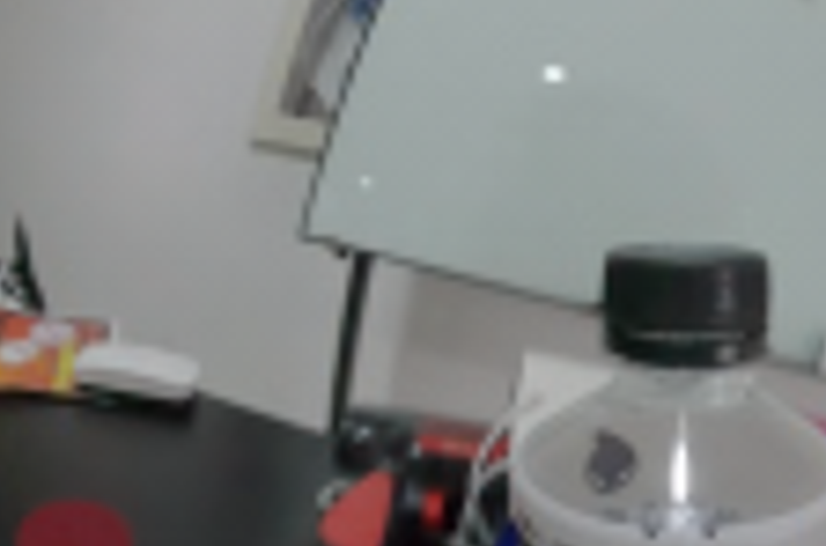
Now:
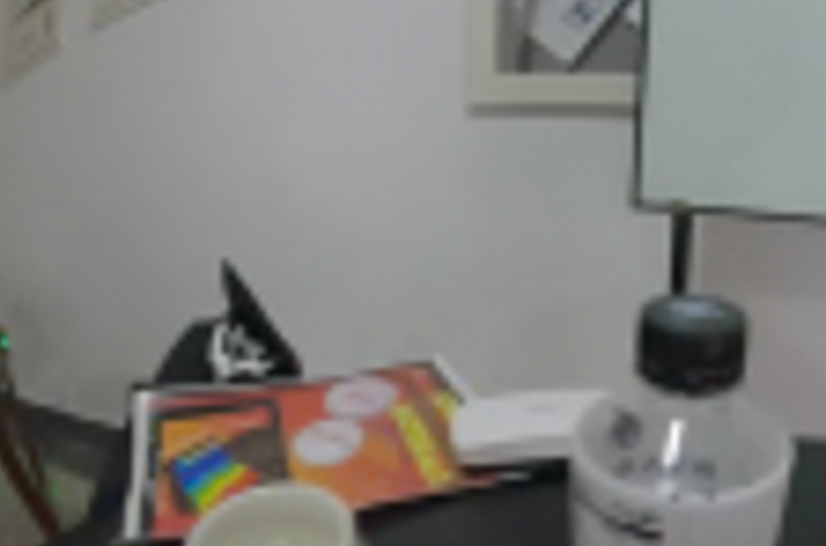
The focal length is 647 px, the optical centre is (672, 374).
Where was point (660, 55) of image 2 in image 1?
[352, 107]
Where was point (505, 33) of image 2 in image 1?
[292, 77]
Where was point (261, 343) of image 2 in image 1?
[26, 289]
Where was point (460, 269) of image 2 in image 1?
[212, 286]
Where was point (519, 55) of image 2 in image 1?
[299, 100]
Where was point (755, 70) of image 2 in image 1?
[423, 132]
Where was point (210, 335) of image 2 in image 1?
out of view
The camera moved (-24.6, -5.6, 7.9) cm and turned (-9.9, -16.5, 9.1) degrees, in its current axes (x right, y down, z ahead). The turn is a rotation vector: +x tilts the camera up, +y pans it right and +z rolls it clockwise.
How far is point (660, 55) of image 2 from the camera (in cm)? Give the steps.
Same point in image 1: (352, 107)
Lens distortion: too large to triangulate
Depth ≈ 65.0 cm
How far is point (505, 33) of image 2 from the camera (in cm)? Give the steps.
Same point in image 1: (292, 77)
Lens distortion: too large to triangulate
Depth ≈ 100.8 cm
